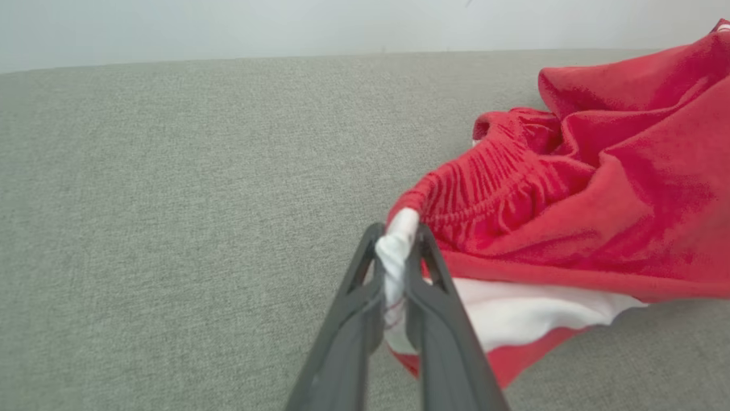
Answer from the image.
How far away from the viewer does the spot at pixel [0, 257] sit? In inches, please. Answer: 7.1in
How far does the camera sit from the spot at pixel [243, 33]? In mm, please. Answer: 468mm
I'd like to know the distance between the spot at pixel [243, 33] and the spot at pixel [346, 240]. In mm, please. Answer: 373mm
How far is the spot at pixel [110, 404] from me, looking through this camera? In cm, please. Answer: 14.5cm
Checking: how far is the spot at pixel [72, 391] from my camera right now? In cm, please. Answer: 14.6cm
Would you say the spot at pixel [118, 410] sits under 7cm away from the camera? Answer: No
